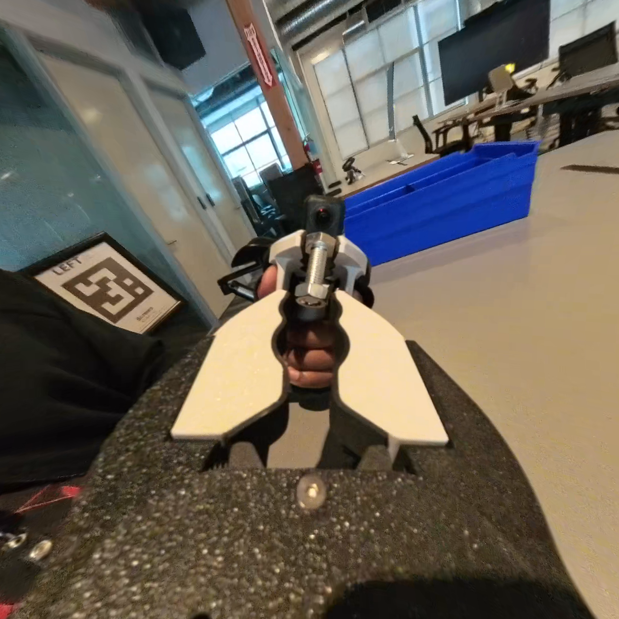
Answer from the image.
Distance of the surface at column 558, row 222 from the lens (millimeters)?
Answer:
359 millimeters
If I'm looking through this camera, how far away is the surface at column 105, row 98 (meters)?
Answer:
2.284 meters
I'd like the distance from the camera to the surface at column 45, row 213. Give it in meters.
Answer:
1.680 meters
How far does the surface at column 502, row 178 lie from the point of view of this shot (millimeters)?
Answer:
374 millimeters
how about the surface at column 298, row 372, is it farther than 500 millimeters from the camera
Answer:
No
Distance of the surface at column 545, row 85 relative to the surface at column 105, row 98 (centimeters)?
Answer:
432.9 centimeters
